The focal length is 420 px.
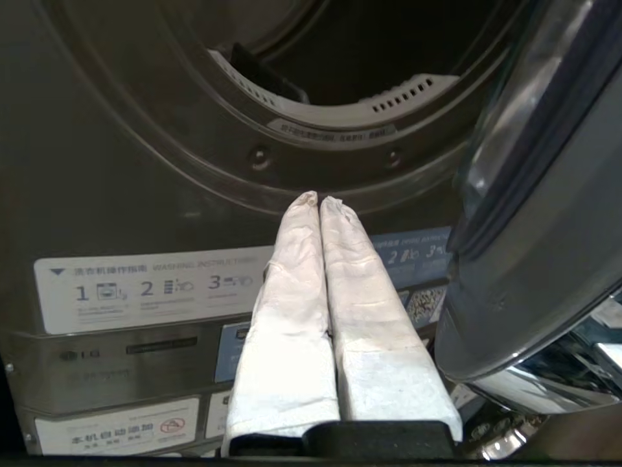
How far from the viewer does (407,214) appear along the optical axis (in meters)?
0.528

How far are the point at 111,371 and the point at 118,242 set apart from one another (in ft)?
0.580

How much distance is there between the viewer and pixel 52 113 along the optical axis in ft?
0.969

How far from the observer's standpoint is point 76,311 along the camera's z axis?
39.4cm

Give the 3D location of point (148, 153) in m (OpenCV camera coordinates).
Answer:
(-0.134, -0.066, 0.345)

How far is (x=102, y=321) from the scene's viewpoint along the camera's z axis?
412mm

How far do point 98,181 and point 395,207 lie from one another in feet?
1.059

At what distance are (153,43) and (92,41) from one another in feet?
0.143

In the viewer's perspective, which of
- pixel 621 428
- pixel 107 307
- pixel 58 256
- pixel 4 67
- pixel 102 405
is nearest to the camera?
pixel 4 67

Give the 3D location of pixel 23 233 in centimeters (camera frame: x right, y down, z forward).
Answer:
(-23.6, 0.0, 33.2)

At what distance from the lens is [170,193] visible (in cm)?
37.1

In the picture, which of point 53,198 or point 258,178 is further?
point 258,178

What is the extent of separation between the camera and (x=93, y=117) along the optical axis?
0.311m

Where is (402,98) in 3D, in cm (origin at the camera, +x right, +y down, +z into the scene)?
(10.3, -15.3, 49.6)

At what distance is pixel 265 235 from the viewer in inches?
17.22

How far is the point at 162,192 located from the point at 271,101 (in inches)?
5.46

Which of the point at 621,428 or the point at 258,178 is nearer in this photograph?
the point at 258,178

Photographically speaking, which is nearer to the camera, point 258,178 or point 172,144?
point 172,144

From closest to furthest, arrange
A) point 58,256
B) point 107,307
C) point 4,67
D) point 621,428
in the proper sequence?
point 4,67 → point 58,256 → point 107,307 → point 621,428

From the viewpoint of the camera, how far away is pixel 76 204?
1.104ft

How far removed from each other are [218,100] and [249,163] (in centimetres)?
6.7

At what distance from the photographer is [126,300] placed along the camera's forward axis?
1.343 feet

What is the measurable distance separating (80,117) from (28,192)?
0.073 metres
